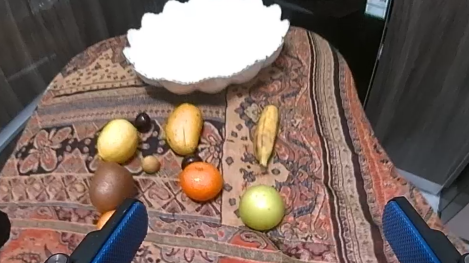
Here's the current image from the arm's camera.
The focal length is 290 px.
(1) Left or right: which direction should I push the dark small fruit at x=143, y=121 to widen its gap from the photo's centre line?
A. left
B. right
Solution: A.
(2) If a person has spotted the dark small fruit at x=143, y=121, is looking leftward in the picture the right advice for finding the small banana at x=266, y=129?
A. yes
B. no
Solution: B.
